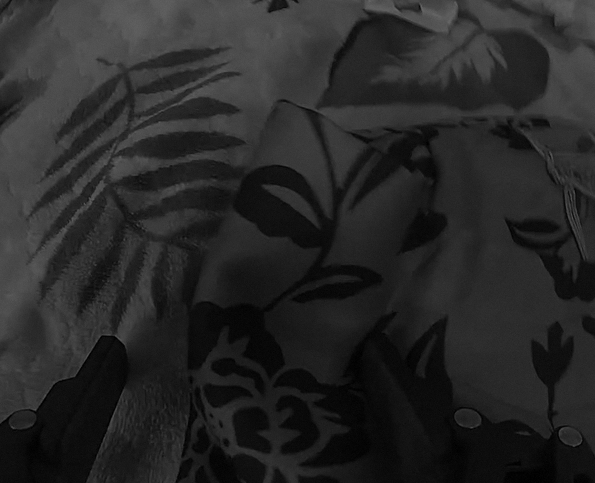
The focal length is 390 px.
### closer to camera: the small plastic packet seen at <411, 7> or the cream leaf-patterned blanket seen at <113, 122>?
The cream leaf-patterned blanket.

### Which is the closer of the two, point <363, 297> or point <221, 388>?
Point <221, 388>.

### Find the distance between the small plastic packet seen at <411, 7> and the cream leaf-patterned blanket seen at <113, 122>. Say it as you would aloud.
Twenty centimetres.

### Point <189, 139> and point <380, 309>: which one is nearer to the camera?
Point <380, 309>.

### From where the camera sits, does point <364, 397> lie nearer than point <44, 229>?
Yep.

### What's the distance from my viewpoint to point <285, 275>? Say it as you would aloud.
Eleven centimetres.

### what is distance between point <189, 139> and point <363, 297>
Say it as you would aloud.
Ten centimetres.

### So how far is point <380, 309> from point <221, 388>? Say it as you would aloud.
Five centimetres.

